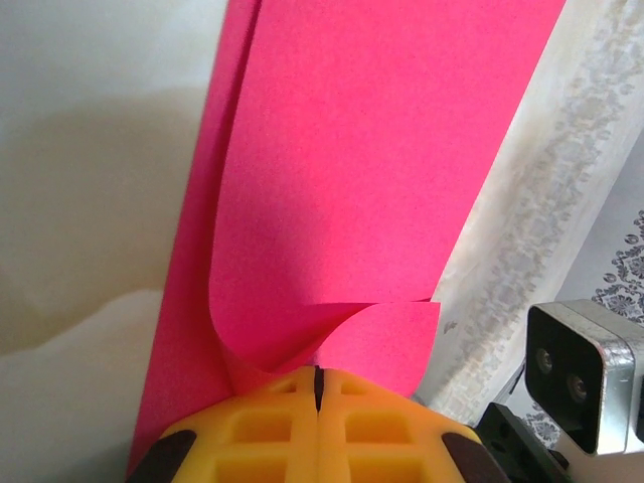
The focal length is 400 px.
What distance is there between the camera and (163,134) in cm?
4.5

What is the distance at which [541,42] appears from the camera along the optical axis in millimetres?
112

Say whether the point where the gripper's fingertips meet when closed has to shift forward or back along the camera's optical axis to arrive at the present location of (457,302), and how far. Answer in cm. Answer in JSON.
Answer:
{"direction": "forward", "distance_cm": 7.4}

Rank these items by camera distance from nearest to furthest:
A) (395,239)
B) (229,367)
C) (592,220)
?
(229,367)
(395,239)
(592,220)

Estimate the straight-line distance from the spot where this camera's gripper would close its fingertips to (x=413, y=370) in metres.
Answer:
0.061

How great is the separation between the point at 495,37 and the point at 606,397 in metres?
0.113

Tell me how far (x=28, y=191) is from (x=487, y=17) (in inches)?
3.65

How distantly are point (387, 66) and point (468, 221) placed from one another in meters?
0.082

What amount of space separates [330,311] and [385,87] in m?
0.047

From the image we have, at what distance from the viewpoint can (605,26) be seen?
16.1 centimetres

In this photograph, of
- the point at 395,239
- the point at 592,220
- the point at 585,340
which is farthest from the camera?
the point at 592,220

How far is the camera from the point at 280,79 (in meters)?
0.053

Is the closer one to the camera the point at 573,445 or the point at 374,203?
the point at 374,203

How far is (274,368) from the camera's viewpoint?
80 mm

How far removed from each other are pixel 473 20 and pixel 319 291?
6.5 cm

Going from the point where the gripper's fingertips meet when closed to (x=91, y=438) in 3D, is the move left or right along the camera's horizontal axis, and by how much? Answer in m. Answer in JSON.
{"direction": "left", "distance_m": 0.033}

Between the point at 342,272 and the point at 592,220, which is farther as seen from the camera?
the point at 592,220

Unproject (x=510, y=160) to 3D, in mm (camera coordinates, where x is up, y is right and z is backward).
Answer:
(31, 71, -142)

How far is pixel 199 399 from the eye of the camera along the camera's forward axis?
0.069 m

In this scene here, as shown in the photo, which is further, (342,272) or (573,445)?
(573,445)

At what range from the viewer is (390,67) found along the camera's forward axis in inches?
2.72

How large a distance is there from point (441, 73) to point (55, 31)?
2.74 inches

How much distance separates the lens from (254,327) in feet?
0.233

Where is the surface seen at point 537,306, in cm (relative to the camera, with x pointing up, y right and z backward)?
(-2.4, 8.6, -15.2)

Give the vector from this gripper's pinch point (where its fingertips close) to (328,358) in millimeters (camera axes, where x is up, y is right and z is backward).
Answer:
(7, 2, -2)

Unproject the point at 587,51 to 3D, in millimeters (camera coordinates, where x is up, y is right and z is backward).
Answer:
(77, 109, -157)

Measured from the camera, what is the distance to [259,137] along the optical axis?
55 mm
